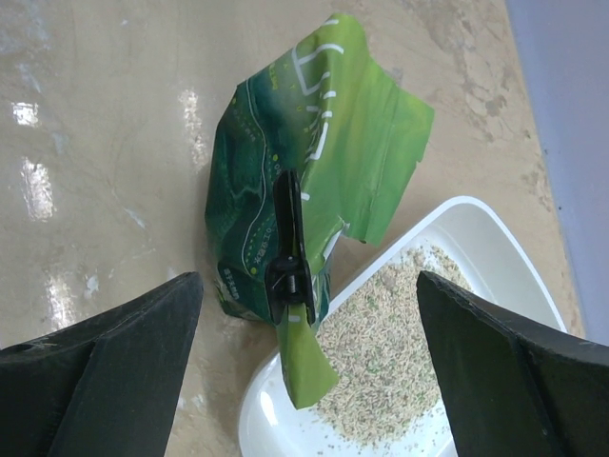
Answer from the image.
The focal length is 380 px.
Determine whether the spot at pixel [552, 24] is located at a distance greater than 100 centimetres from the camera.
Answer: Nope
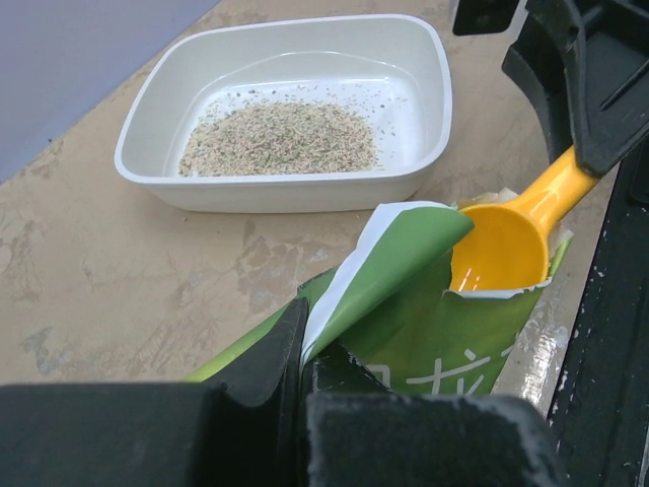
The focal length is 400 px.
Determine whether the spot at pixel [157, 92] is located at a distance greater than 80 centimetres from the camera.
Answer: Nope
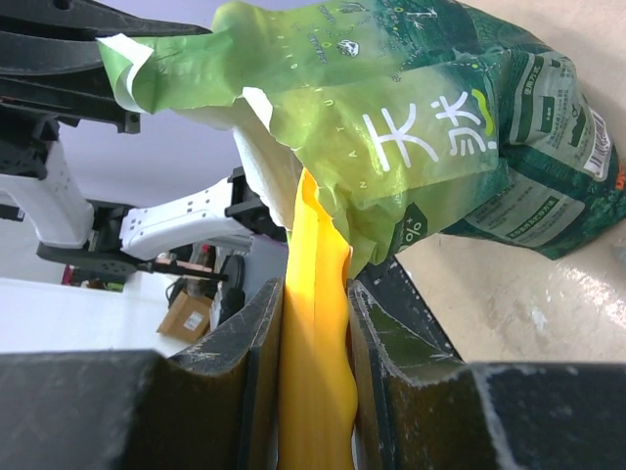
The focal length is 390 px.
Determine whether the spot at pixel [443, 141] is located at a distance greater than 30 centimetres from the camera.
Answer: Nope
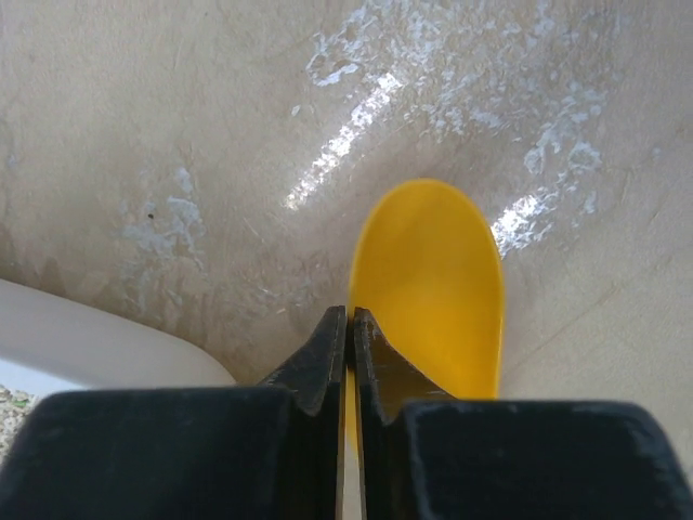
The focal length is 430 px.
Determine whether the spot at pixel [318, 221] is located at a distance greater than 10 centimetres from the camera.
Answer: Yep
